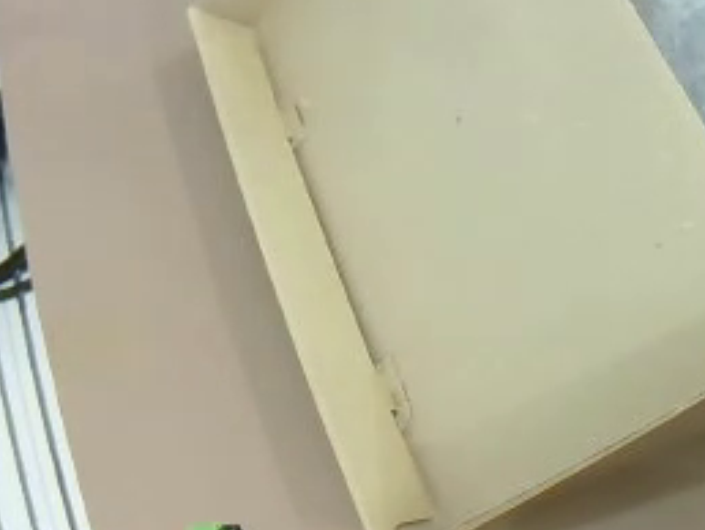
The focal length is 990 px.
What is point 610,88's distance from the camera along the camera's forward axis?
41.2 centimetres

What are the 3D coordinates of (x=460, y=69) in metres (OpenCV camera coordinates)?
(0.051, -0.095, 0.472)

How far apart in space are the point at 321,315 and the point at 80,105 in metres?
0.233

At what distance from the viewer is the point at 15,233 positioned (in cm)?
75.5

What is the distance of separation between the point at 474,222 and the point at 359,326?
0.096 metres

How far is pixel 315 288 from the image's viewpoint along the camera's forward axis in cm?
50.7

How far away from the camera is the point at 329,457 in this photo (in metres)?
0.496

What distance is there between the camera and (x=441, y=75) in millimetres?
481

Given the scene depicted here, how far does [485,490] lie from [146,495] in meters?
0.183

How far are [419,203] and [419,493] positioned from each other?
0.143 metres

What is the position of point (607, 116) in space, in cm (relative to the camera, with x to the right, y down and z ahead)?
(10.9, -6.4, 41.1)

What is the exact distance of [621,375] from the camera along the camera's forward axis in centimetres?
39.6

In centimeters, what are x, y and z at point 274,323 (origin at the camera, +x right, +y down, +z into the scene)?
(-4.2, 3.1, 52.9)

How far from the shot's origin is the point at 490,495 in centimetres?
44.9

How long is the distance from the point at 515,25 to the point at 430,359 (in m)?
0.166

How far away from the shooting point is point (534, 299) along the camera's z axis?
43.3 centimetres

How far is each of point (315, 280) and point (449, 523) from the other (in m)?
0.141

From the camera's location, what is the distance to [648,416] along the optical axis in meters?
0.384
